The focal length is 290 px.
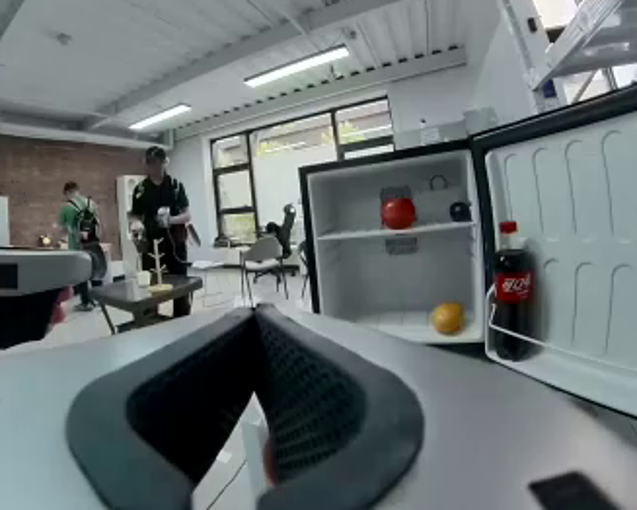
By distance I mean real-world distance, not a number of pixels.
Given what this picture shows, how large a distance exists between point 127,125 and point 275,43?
113.40 inches

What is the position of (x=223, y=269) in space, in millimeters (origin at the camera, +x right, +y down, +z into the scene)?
(-1338, 247, 4151)

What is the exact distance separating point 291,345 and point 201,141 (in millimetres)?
4689

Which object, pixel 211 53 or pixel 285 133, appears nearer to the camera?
pixel 211 53

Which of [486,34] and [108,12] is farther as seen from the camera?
[486,34]

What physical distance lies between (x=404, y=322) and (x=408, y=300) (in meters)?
0.106

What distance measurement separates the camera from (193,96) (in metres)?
3.320

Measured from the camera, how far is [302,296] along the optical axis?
351.6cm

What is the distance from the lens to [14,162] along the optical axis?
8.674ft

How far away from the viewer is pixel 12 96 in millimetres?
2085

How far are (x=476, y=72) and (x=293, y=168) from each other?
2933 mm

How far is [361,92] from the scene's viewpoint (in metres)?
3.922

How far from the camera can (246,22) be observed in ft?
6.874

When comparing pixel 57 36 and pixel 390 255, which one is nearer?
pixel 390 255

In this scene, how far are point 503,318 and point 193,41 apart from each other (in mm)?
3161

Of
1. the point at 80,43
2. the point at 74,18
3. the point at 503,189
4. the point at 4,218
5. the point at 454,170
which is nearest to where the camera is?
the point at 503,189

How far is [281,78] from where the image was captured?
3465 millimetres

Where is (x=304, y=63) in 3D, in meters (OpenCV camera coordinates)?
(-0.073, -1.860, 2.488)

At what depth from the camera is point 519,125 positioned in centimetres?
43.3

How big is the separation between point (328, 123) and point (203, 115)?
78.89 inches

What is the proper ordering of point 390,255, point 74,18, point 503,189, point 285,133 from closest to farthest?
point 503,189 < point 390,255 < point 74,18 < point 285,133

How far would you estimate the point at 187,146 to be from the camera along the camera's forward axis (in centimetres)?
411.5

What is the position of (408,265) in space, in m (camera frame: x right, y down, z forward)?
(0.258, 0.036, 0.882)
